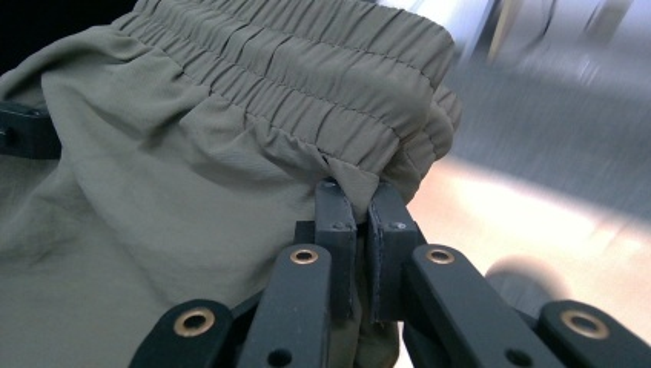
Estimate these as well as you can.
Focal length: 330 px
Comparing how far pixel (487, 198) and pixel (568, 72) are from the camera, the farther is pixel (568, 72).
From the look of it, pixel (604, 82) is 30.0 cm from the camera.
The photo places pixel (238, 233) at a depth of 10.8 cm.
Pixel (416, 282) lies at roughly 6.6 cm from the camera.
